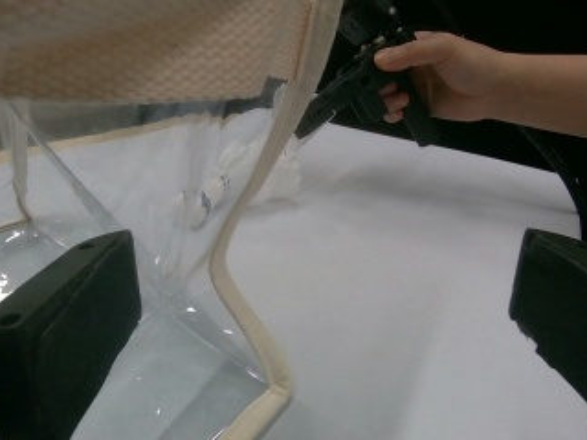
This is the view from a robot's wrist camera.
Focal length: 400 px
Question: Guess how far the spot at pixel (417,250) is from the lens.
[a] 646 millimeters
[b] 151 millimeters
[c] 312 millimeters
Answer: [c]

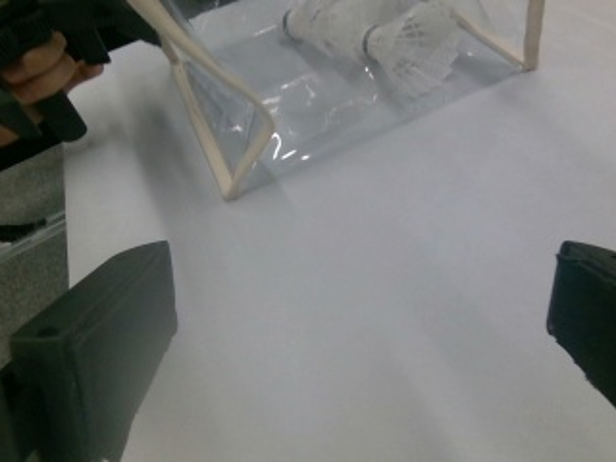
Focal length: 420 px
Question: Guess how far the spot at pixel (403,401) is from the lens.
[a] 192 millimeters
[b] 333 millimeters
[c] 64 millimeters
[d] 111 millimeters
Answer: [a]

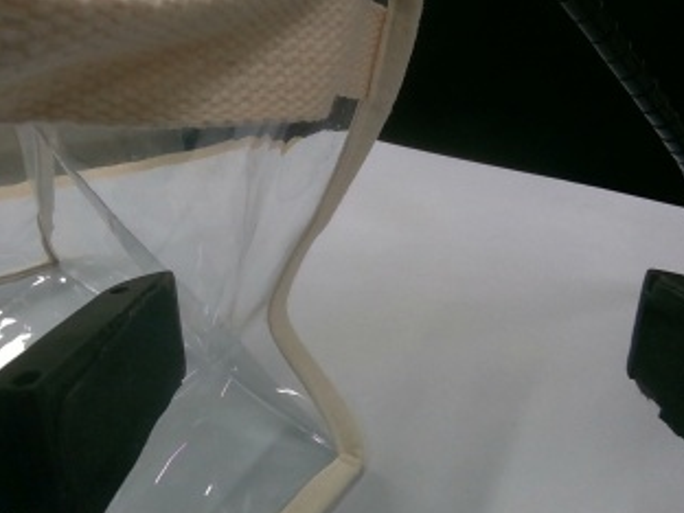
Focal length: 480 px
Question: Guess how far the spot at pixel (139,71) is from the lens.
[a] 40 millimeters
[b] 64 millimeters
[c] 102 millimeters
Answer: [b]

